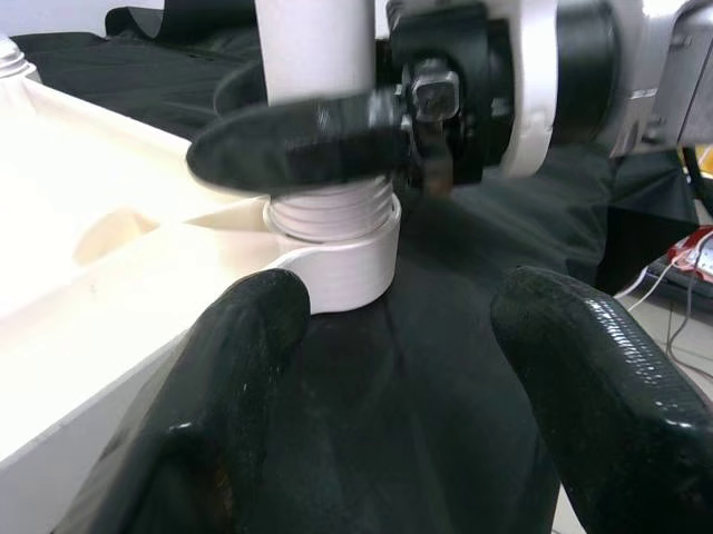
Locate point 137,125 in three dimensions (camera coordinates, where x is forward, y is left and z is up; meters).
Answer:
(0.209, 0.101, 0.065)

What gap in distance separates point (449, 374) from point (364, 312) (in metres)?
0.04

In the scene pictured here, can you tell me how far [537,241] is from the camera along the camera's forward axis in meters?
0.22

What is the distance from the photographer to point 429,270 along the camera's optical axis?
0.20m

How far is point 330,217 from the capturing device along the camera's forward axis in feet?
0.48

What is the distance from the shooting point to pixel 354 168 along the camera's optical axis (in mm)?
126

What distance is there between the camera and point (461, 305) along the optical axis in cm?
18.2

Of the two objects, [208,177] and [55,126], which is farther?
[55,126]

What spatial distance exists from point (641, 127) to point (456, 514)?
4.81 inches

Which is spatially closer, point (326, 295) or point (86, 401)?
point (86, 401)

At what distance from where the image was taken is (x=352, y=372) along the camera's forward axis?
15.6 centimetres

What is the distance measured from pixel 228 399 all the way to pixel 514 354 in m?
0.06

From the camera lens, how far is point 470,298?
0.18 meters

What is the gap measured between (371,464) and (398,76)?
0.11 metres

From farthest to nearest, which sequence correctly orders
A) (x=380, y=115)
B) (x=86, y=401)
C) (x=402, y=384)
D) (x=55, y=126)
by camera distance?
(x=55, y=126) → (x=402, y=384) → (x=380, y=115) → (x=86, y=401)

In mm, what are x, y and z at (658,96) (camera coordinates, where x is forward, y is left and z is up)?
(131, -87, 49)

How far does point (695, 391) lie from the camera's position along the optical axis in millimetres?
58

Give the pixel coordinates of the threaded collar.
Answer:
(333, 216)
